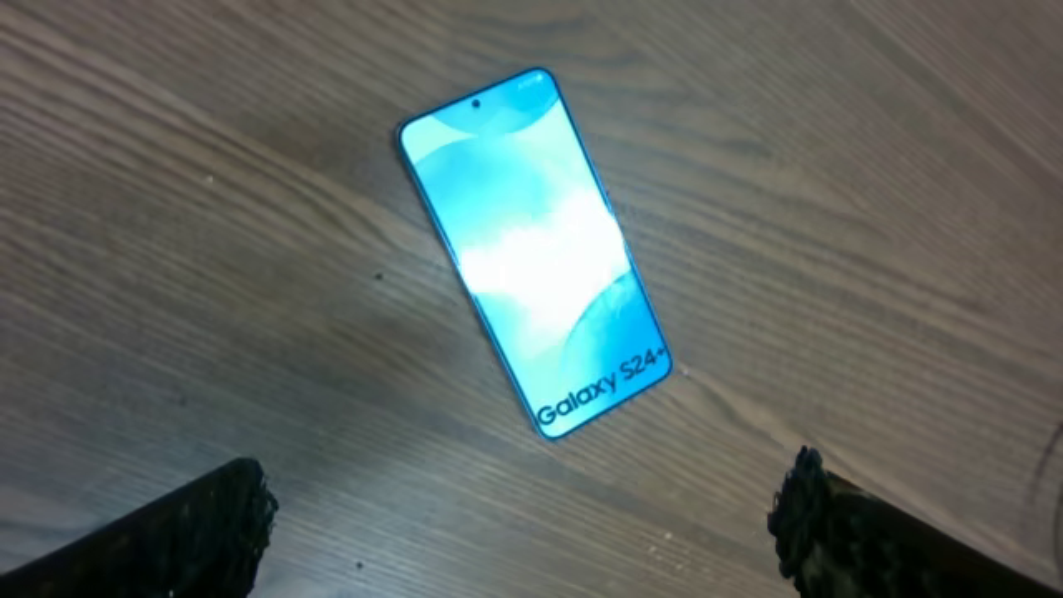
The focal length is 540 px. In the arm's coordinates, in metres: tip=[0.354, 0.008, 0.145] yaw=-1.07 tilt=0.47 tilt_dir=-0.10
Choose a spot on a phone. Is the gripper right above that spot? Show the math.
Phone: pixel (492, 150)
Going straight down, the gripper lands at: (436, 348)
Gap right in the image: about 0.022 m
Gap up in the image: about 0.087 m
Image right, in the arm's axes = (cos(yaw), sin(yaw)) = (cos(-1.07), sin(-1.07)) = (0.480, -0.877)
Image up, in the arm's axes = (-sin(yaw), cos(yaw)) = (0.877, 0.480)
Move = gap right * image right + gap up * image up = 0.022 * (0.480, -0.877) + 0.087 * (0.877, 0.480) = (0.087, 0.022) m
Target = tip + move = (0.354, 0.008) + (0.087, 0.022) = (0.441, 0.030) m
Distance to move = sqrt(0.087^2 + 0.022^2) = 0.090 m
Lined up (within 0.02 m)? 0.090 >= 0.02, so no
